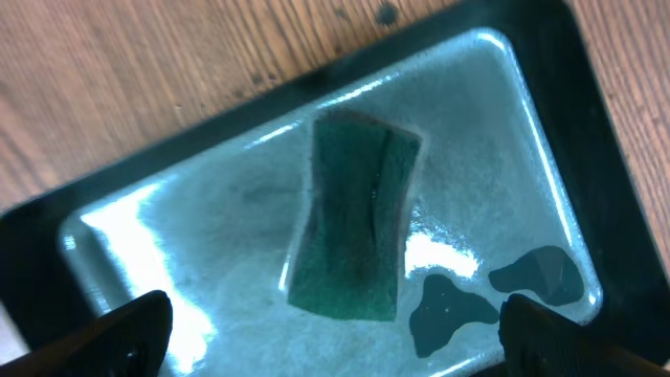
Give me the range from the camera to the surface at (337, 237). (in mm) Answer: That's 159 mm.
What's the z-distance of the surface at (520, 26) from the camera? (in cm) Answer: It's about 16 cm away.
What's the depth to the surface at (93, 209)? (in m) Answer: Its depth is about 0.17 m.
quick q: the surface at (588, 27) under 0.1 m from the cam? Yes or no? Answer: no
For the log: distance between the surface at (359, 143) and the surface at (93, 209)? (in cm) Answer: Approximately 14 cm.
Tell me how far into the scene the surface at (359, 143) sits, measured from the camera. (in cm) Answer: About 15 cm.
